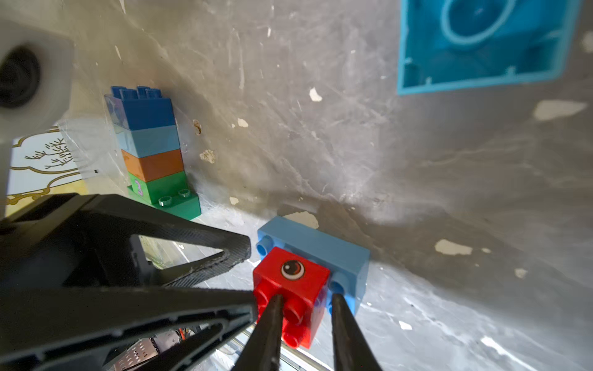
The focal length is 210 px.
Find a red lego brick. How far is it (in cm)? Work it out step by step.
Location: (288, 273)
Edge pixels: (253, 283), (323, 314)
Span in pixels = √((323 − 253)² + (314 − 283)²) = 77 px
Real span ≈ 3.5 cm
Depth = focal length × real span / span in pixels = 210 × 3.5 / 77 = 9.5 cm
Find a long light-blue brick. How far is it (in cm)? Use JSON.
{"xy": [321, 244], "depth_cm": 11.2}
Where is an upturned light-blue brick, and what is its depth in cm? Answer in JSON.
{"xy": [481, 41], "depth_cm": 5.0}
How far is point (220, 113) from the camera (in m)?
0.137
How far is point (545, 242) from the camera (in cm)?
7.1
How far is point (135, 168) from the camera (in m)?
0.164
